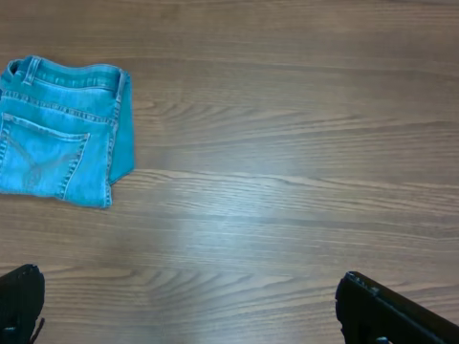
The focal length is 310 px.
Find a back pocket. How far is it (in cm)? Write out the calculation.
Position in the image: (39, 156)
Edges: (28, 193), (45, 127)
Span in pixels = √((45 − 28)² + (193 − 127)²) = 68 px
True span ≈ 10.4 cm
Depth = focal length × true span / span in pixels = 310 × 10.4 / 68 = 47.4 cm
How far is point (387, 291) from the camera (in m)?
0.077
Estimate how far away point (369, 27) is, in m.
0.606
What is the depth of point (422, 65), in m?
0.590
